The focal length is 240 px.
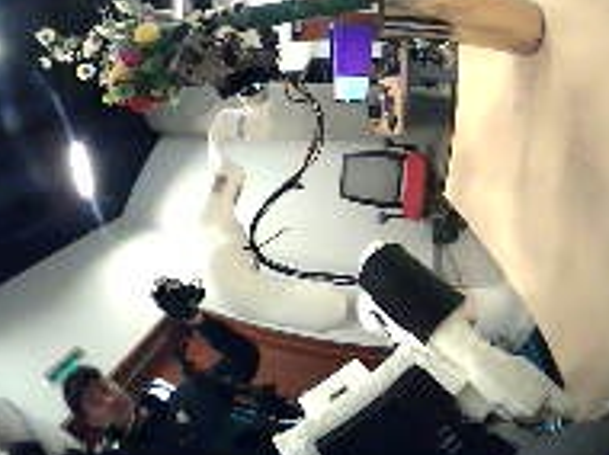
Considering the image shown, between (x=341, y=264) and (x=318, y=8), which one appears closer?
(x=318, y=8)

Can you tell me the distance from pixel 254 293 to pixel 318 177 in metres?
2.215

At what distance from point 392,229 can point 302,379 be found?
147.0 cm

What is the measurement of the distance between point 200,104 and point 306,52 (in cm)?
209.6

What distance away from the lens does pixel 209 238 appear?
49.1 centimetres

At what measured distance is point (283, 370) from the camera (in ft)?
5.261

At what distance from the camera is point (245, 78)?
0.424 m

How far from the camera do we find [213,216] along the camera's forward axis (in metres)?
0.525

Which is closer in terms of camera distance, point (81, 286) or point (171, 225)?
point (81, 286)

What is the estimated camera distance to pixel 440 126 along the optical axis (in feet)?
7.806

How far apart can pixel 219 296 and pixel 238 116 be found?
451 mm

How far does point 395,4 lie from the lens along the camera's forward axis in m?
0.243

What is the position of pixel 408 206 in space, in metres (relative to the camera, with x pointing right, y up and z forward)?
(0.781, 0.128, 1.785)

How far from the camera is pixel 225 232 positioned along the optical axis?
1.644 ft

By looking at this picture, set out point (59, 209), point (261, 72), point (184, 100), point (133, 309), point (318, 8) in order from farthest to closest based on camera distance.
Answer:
point (184, 100), point (59, 209), point (133, 309), point (261, 72), point (318, 8)

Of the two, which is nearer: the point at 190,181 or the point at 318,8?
the point at 318,8

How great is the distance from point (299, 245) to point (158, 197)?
1692 millimetres

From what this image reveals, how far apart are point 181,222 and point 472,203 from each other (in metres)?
2.405

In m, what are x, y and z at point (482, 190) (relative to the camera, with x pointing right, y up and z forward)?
(0.413, 0.060, 0.498)

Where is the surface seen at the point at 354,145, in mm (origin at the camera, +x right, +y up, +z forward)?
(594, 920, 2707)

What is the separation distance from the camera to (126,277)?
5.819 feet

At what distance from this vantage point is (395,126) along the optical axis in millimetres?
1315

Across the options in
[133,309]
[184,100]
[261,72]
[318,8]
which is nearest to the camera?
[318,8]
